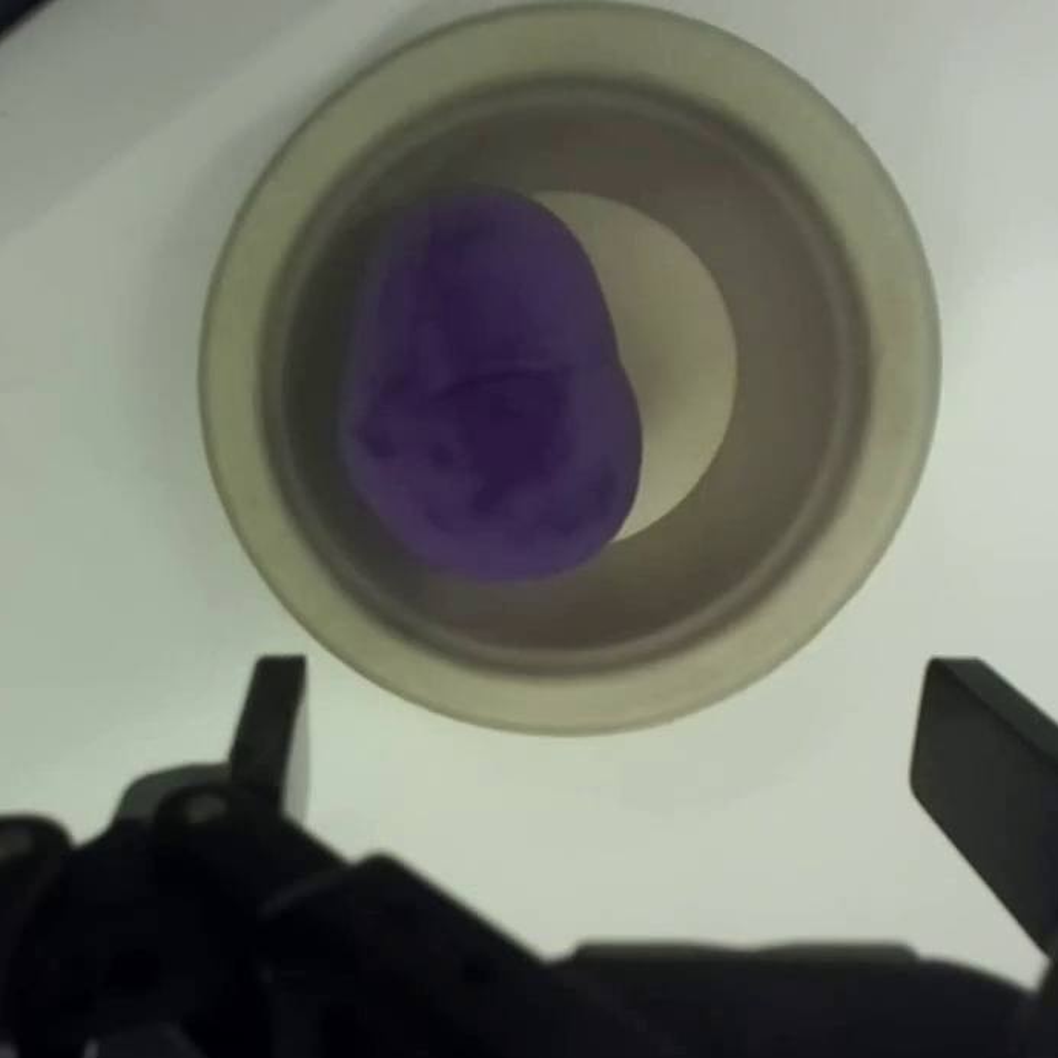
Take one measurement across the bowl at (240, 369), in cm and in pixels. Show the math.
Actual span: about 15.6 cm
Edges: (319, 643), (819, 93)
Apparent span = sqrt((819 - 319)^2 + (643 - 93)^2) = 743 px
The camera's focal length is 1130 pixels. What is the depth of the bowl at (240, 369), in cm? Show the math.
Depth = focal length * actual span / apparent span = 1130 * 15.6 / 743 = 23.7 cm
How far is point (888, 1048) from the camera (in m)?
0.086
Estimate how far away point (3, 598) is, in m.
0.316
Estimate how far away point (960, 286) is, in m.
0.262
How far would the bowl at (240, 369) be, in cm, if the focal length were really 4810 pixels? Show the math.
Depth = focal length * actual span / apparent span = 4810 * 15.6 / 743 = 101.0 cm
